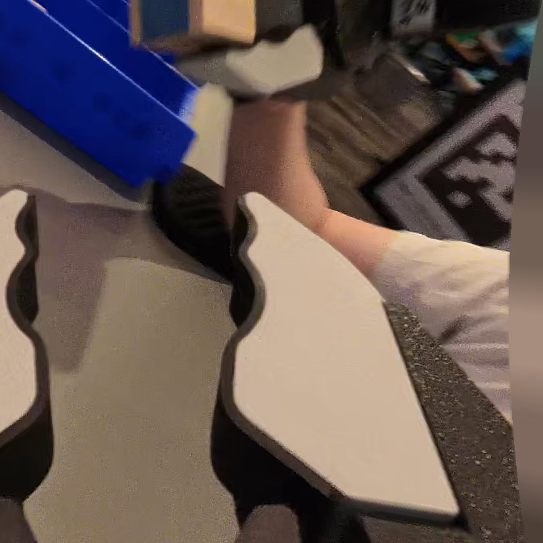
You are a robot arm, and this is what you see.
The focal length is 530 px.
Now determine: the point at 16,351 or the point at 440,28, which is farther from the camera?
The point at 440,28
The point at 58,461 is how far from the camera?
12.8 inches
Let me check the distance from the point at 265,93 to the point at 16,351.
8.0 inches
